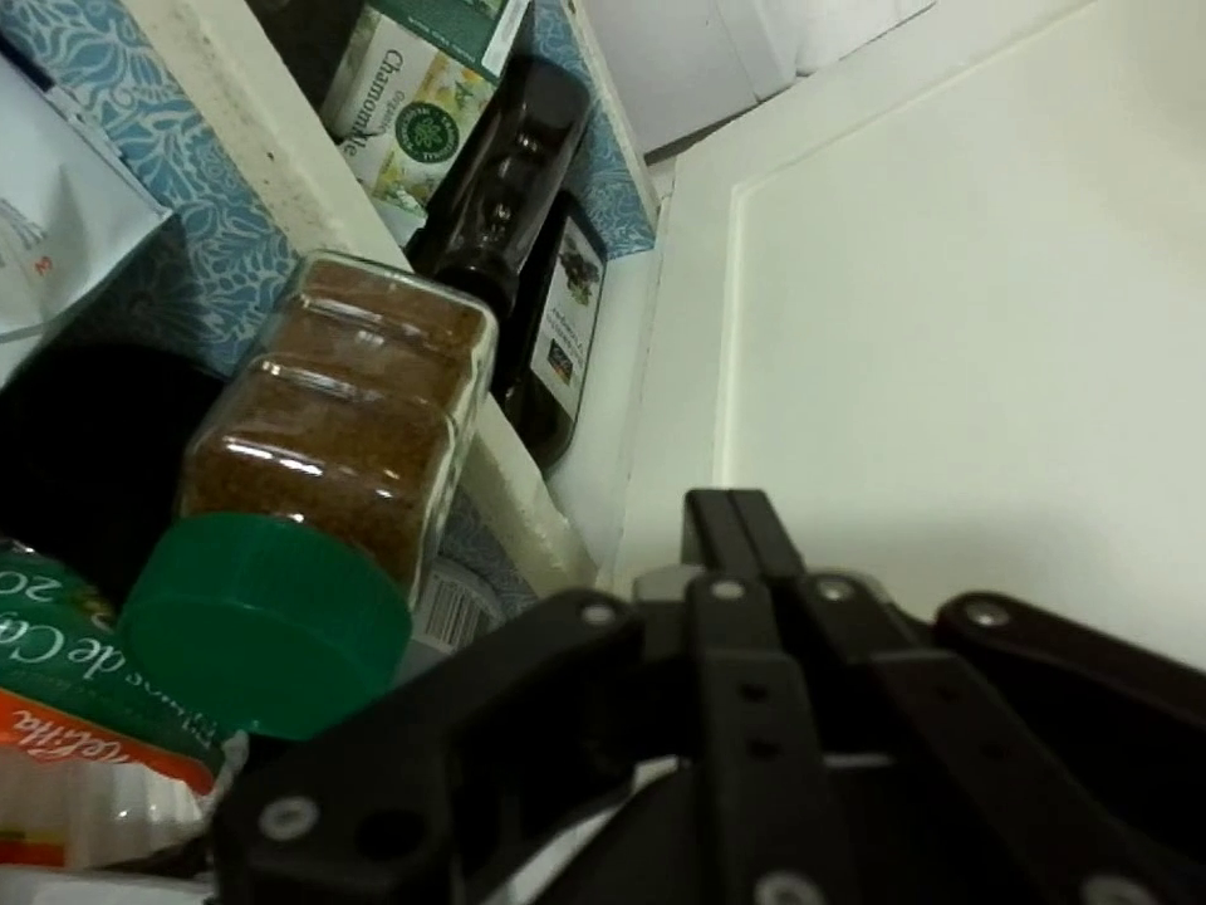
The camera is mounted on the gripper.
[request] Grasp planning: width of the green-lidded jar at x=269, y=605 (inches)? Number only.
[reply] 2.4
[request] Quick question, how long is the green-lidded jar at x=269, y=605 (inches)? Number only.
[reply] 5.0
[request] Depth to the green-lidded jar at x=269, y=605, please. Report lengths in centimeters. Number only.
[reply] 19.6
